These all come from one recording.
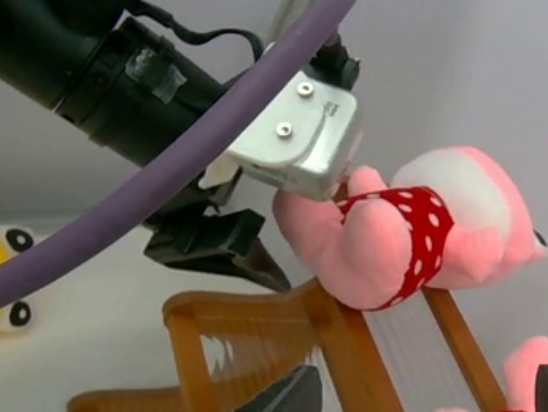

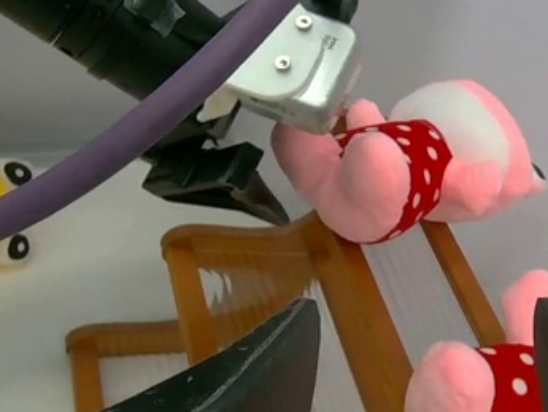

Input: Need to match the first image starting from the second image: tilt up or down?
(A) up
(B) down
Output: (A)
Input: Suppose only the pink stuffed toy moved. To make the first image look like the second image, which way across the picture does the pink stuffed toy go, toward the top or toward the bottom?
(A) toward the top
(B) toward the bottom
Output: (A)
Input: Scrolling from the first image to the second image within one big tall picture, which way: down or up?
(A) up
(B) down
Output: (B)
